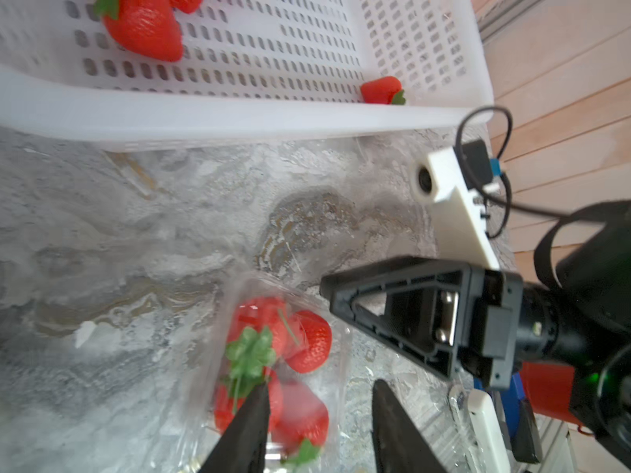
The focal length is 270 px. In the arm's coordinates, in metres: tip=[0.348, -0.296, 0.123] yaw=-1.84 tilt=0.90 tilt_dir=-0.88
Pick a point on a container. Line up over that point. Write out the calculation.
Container: pixel (254, 288)
Spot straight below the gripper: (244, 360)
Gap right in the image ≈ 0.017 m
Gap up in the image ≈ 0.041 m
Image right, in the arm's axes = (cos(yaw), sin(yaw)) = (cos(-1.84), sin(-1.84)) = (-0.266, -0.964)
Image up, in the arm's axes = (-sin(yaw), cos(yaw)) = (0.964, -0.266)
Move = gap right * image right + gap up * image up = 0.017 * (-0.266, -0.964) + 0.041 * (0.964, -0.266) = (0.035, -0.027) m
Target = tip + move = (0.348, -0.296) + (0.035, -0.027) = (0.383, -0.323) m
Distance to move = sqrt(0.035^2 + (-0.027)^2) = 0.044 m
Already lined up (within 0.02 m)? 0.044 >= 0.02, so no
